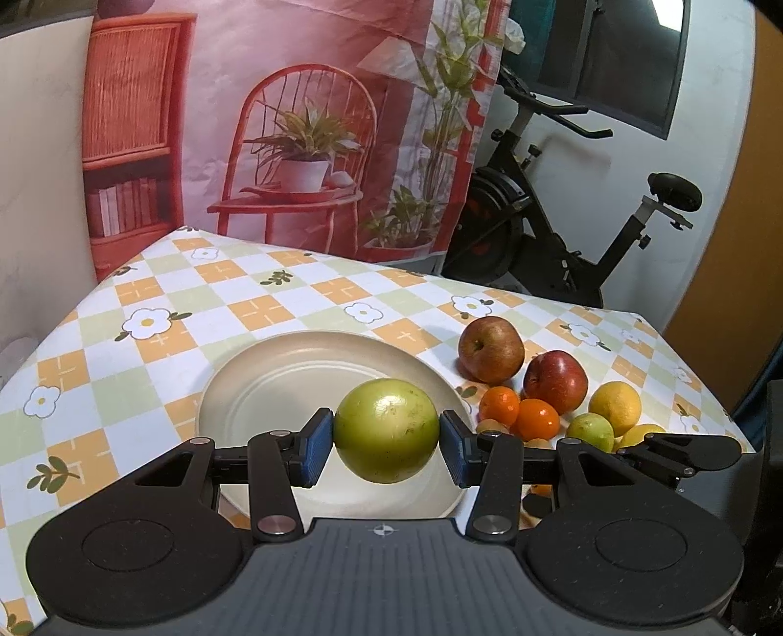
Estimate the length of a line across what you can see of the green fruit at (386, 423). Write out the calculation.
Physical span ≈ 4.4 cm
Opposite edges: (386, 377), (386, 483)
Apparent span = 483 − 377 = 106 px
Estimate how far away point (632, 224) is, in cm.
97.9
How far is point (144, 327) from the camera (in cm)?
30.8
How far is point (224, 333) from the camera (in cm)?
33.0
